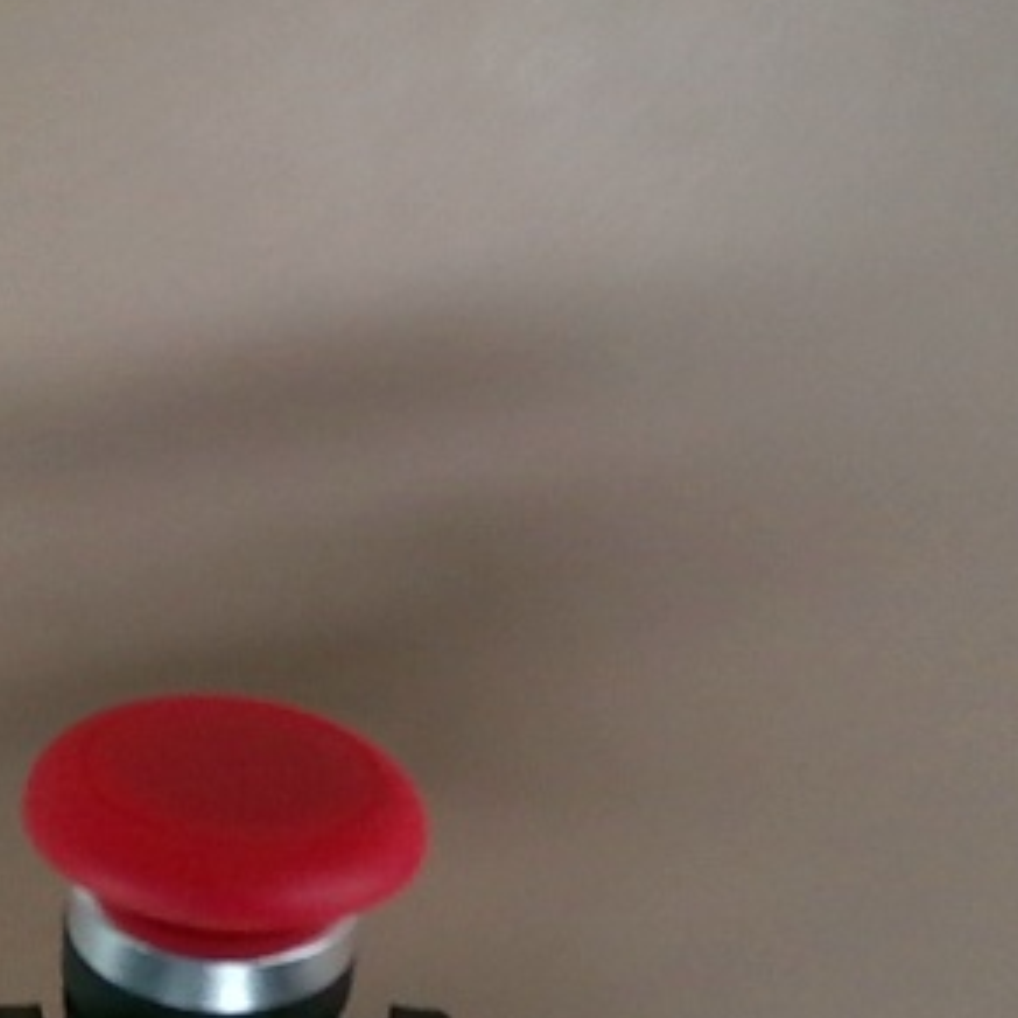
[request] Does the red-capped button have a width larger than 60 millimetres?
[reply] no
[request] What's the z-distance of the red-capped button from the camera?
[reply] about 128 millimetres
